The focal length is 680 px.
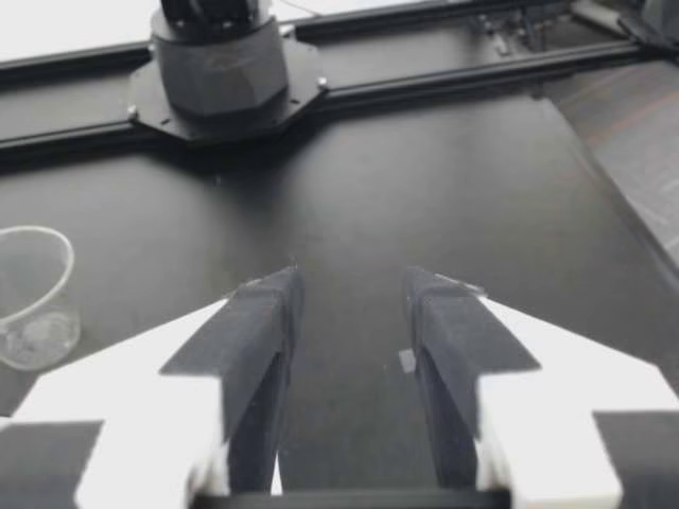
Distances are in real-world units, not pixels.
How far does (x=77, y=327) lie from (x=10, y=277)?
6.2 cm

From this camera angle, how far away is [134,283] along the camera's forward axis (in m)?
0.525

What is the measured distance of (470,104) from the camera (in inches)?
26.56

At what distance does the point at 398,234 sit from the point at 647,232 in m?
0.198

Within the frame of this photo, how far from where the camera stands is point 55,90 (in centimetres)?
72.9

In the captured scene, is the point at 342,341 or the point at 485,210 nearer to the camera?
the point at 342,341

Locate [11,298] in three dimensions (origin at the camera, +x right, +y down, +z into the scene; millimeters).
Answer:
(-258, 36, 499)

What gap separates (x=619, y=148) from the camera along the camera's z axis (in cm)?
181.5

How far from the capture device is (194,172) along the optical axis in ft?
2.029

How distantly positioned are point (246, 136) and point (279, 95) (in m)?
0.059

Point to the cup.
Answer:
[32,308]

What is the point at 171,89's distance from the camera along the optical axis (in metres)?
0.646

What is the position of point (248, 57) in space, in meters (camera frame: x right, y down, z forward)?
(-0.102, -0.175, 0.614)

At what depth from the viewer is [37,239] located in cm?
48.5

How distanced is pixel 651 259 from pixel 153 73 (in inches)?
20.04

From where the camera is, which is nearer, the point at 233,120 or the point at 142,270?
the point at 142,270

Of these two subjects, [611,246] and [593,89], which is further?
[593,89]

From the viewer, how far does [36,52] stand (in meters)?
0.775
